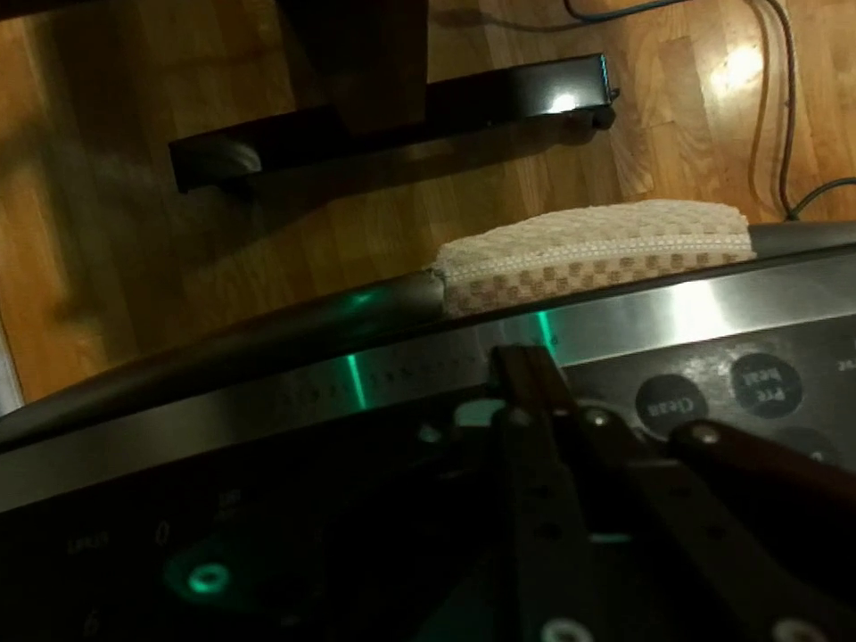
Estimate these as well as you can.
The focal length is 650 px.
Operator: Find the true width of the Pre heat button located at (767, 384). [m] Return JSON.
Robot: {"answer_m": 0.018}
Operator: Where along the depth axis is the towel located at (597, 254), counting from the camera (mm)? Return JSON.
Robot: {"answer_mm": 323}
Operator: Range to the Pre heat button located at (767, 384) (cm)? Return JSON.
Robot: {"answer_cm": 17.5}
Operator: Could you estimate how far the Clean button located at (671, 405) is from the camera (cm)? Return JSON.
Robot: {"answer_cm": 17.6}
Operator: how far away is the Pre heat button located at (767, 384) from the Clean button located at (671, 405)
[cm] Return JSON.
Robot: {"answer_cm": 2.6}
